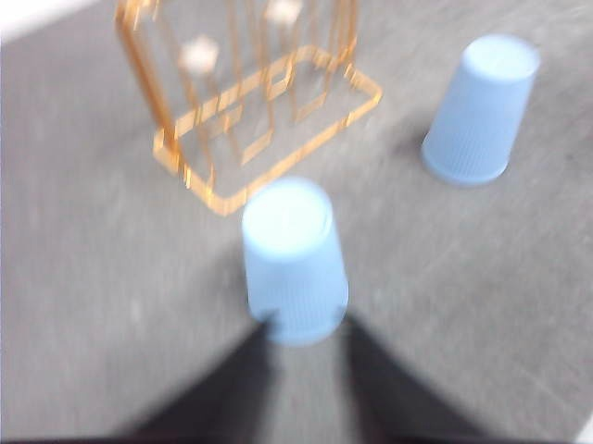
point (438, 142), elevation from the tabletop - 0.027 metres
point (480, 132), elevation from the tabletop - 0.057 metres
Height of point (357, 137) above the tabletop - 0.000 metres
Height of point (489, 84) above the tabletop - 0.104 metres
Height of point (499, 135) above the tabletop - 0.054 metres
